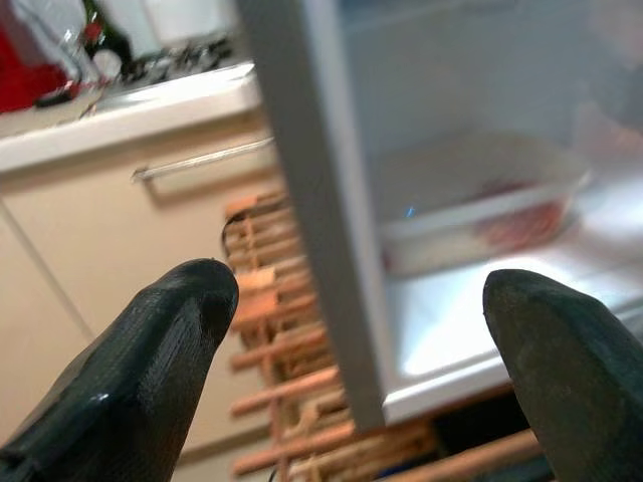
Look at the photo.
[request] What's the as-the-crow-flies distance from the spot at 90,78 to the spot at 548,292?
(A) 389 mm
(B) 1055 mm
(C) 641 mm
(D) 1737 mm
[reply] B
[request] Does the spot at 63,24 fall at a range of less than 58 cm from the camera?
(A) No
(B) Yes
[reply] A
